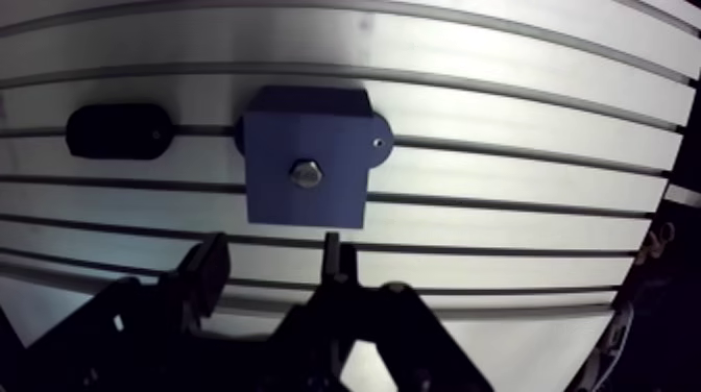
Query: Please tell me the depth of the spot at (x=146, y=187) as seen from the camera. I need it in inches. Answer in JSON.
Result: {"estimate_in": 12.6}
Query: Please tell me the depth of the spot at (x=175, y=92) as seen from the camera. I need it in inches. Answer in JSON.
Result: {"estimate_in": 11.0}
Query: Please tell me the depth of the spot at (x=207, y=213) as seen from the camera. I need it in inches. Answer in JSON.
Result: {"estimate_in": 13.0}
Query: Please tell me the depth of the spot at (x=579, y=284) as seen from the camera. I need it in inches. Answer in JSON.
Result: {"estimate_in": 14.9}
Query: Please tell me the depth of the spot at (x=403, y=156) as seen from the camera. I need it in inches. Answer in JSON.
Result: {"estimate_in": 12.1}
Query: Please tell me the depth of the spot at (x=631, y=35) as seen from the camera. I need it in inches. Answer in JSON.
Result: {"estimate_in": 9.8}
